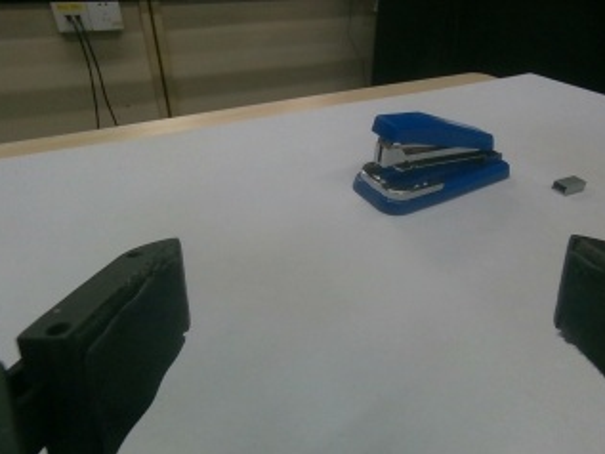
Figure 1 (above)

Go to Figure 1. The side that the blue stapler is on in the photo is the right.
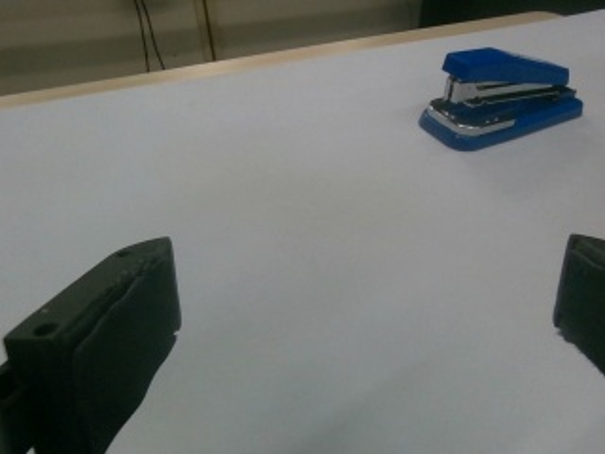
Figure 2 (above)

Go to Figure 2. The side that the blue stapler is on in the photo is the right.
